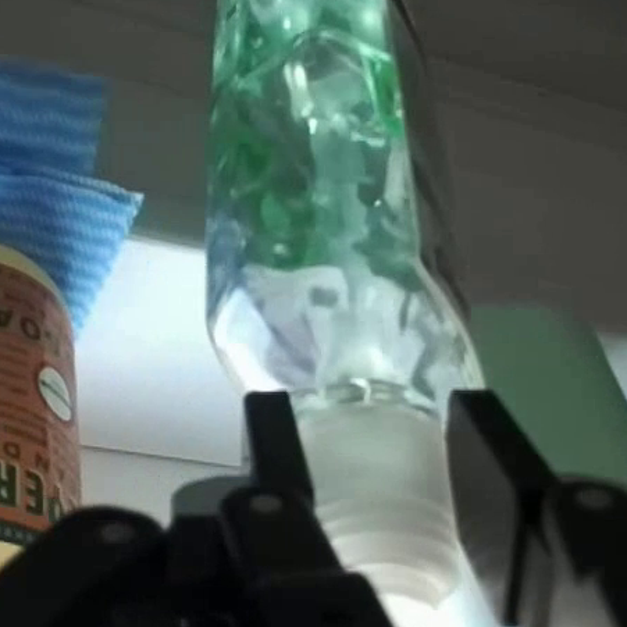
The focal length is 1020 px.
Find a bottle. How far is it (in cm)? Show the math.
Location: (332, 292)
Edge pixels: (208, 310), (451, 267)
Apparent span = sqrt((451 - 208)**2 + (310 - 267)**2) = 247 px
True span ~ 4.5 cm
Depth = focal length * true span / apparent span = 1020 * 4.5 / 247 = 18.6 cm
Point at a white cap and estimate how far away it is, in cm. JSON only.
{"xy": [377, 452], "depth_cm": 16.7}
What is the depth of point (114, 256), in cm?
30.1
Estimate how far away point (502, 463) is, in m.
0.14
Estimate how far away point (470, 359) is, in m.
0.18
